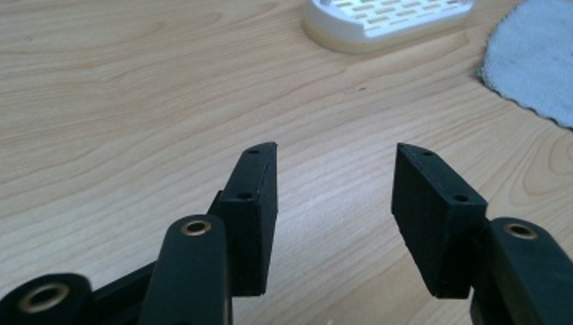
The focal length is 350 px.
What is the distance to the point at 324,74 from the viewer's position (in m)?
0.23

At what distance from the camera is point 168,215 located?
151mm

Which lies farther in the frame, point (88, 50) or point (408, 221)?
point (88, 50)

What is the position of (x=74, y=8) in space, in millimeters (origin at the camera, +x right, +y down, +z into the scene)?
(-144, -104, 236)

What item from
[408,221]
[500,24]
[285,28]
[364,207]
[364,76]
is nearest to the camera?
[408,221]

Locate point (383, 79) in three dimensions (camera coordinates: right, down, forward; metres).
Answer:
(0.066, -0.057, 0.232)

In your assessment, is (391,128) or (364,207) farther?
(391,128)

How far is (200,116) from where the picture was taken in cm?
18.9

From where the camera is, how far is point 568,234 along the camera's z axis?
0.560 ft

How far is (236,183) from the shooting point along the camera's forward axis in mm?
82

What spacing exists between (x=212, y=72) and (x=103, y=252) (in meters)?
0.12

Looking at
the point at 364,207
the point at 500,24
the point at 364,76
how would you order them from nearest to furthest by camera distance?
the point at 364,207 → the point at 364,76 → the point at 500,24

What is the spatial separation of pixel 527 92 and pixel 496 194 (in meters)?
0.11

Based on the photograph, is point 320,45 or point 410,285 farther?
point 320,45

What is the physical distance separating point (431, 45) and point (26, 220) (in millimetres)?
277

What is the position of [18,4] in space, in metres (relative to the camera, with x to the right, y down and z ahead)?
(-0.177, -0.105, 0.231)

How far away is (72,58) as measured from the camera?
0.672 ft

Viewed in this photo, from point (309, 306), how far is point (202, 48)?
0.17 m

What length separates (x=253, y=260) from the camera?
0.08 metres

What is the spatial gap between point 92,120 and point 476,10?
33.8 centimetres

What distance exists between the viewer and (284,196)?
16.4cm

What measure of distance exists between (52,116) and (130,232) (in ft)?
0.27

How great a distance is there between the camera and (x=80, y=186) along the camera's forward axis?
15.4 cm
